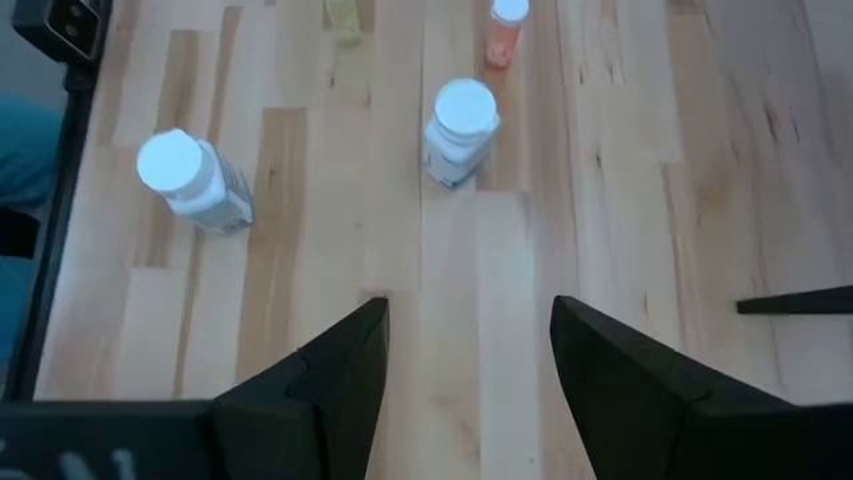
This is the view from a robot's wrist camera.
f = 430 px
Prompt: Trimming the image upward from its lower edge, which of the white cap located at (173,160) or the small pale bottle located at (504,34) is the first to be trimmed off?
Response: The white cap

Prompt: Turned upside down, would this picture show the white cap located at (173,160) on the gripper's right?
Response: Yes

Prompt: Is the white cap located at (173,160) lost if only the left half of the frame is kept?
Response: No

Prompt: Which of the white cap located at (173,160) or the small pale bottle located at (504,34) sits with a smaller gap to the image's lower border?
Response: The white cap

